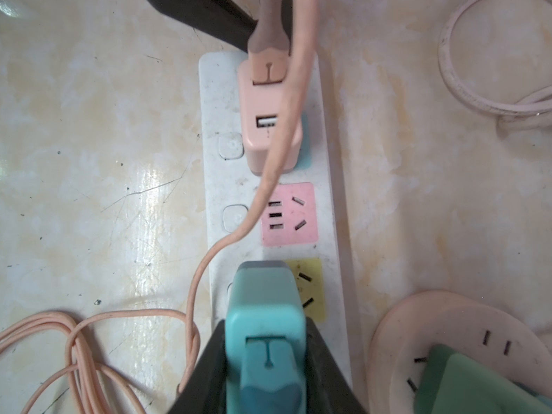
1. Camera-wise, the white power strip near (215, 106) or the table near (48, 180), which is closer?
(1) the white power strip
(2) the table
1
2. Camera-wise, the green plug near (466, 386) or the teal plug near (264, 303), which is closer?
(1) the green plug
(2) the teal plug
2
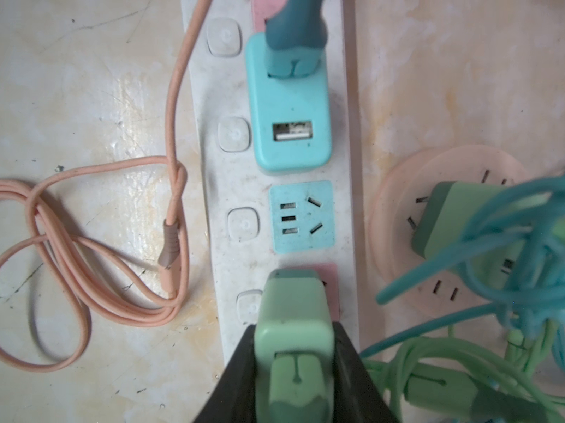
3. Camera-wise, pixel (131, 124) or the plug near (293, 304), which is closer?
(1) the plug near (293, 304)
(2) pixel (131, 124)
1
4. Camera-wise, pixel (400, 190) or the cyan USB adapter near (290, 109), which is closer?
(1) the cyan USB adapter near (290, 109)
(2) pixel (400, 190)
1
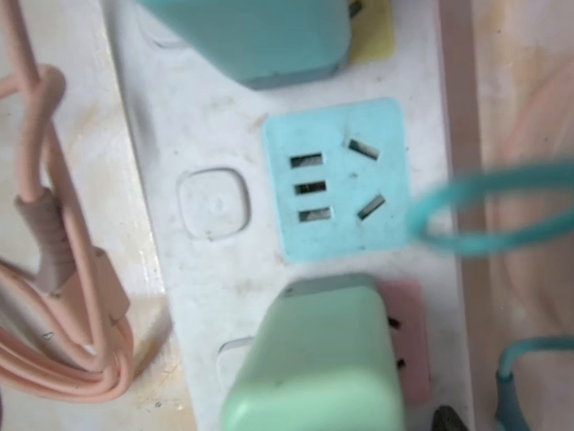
5. Camera-wise, pixel (326, 103) or pixel (486, 216), which is closer?
(1) pixel (486, 216)
(2) pixel (326, 103)
2
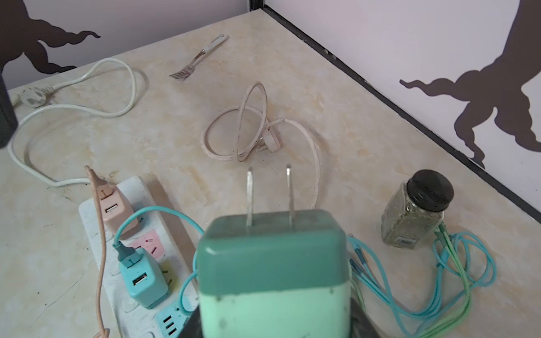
6. Camera-wise, pixel (246, 128) or the green plug near (274, 306), which is closer?
(1) the green plug near (274, 306)
(2) pixel (246, 128)
1
